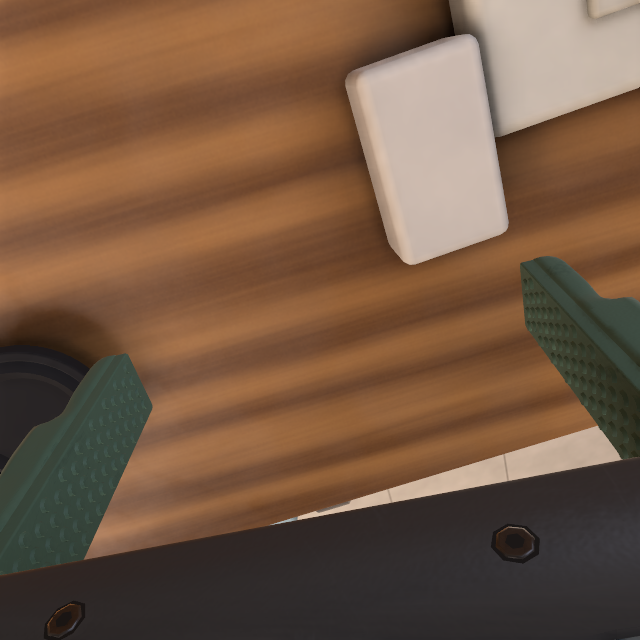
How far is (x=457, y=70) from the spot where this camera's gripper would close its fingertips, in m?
0.166

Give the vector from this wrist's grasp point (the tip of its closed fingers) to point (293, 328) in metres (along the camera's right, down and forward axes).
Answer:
(-0.018, 0.000, 0.184)

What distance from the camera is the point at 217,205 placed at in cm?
30.0

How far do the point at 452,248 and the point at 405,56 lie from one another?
0.096 m

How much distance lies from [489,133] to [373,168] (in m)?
0.059

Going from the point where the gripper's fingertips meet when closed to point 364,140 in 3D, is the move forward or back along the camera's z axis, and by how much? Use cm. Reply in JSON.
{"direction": "forward", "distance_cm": 12.4}

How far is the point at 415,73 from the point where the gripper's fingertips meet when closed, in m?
0.157

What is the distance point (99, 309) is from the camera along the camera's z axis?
316 mm

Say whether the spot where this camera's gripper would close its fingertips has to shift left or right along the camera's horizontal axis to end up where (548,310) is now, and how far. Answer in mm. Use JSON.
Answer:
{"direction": "right", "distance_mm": 51}

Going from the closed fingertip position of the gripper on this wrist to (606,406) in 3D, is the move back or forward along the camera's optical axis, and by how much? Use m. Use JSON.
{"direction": "back", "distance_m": 0.048}

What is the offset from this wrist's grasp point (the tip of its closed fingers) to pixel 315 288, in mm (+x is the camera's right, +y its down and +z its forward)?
(-4, -24, 175)

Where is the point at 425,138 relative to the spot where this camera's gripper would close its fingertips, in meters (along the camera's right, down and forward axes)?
(0.050, -0.093, 0.107)

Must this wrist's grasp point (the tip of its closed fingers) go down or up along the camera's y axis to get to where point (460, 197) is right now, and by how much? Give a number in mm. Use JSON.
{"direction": "up", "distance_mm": 67}

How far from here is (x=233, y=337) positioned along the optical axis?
1.095 feet

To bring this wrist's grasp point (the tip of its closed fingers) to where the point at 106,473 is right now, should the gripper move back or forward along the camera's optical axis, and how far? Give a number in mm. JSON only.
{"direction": "back", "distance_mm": 24}

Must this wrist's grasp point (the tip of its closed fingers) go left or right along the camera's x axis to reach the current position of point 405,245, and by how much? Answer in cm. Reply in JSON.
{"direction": "right", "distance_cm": 4.3}

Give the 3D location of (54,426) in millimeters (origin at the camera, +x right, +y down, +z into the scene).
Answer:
(-61, 25, 125)

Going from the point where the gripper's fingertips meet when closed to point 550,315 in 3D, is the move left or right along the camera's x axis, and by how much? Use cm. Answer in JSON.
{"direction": "right", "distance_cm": 5.2}

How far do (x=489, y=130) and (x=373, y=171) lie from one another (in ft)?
0.196

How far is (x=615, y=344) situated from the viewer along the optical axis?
0.333ft
